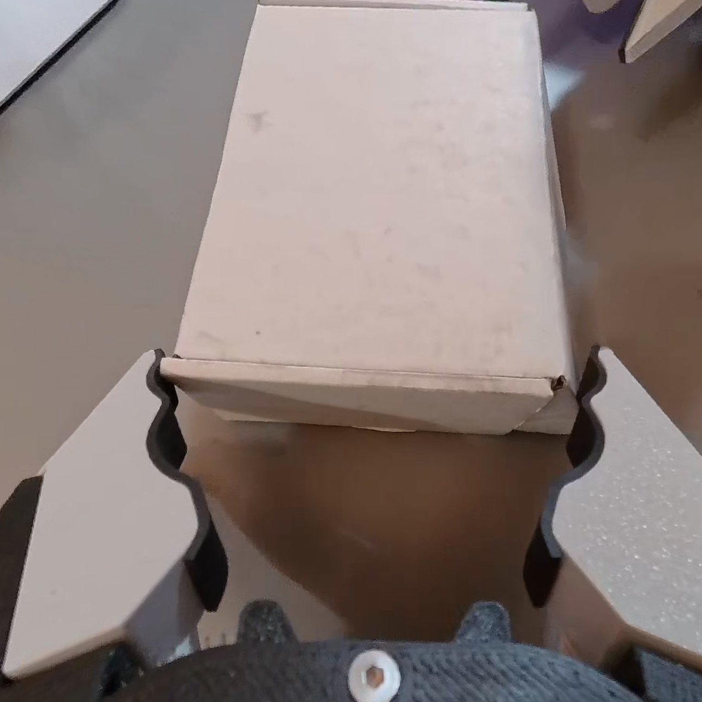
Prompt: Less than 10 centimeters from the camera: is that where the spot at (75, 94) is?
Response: Nope.

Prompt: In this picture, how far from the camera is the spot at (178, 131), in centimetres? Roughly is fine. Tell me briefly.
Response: Roughly 23 centimeters from the viewpoint.

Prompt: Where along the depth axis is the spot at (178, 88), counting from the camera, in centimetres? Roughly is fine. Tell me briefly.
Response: Around 24 centimeters.

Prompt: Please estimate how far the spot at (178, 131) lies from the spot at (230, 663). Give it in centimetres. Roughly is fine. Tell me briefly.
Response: It comes to 24 centimeters.

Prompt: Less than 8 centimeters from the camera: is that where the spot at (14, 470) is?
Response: Nope.

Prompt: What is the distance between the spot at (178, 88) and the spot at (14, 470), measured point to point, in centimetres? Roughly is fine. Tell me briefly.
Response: Looks like 20 centimeters.

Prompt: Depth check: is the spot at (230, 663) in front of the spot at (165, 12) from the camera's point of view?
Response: Yep.

